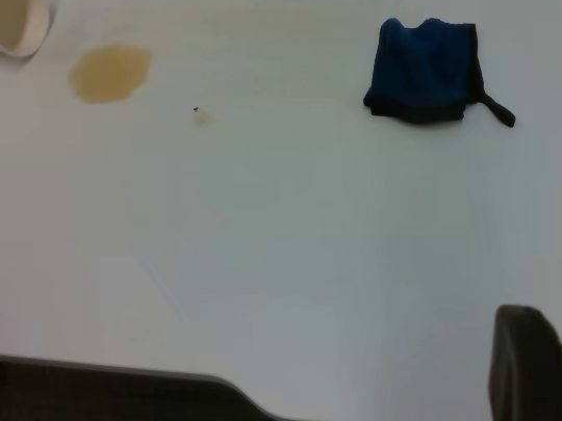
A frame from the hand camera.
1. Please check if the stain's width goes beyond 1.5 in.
yes
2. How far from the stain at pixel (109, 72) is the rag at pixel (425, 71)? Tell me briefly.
About 12.1 in, straight-line.
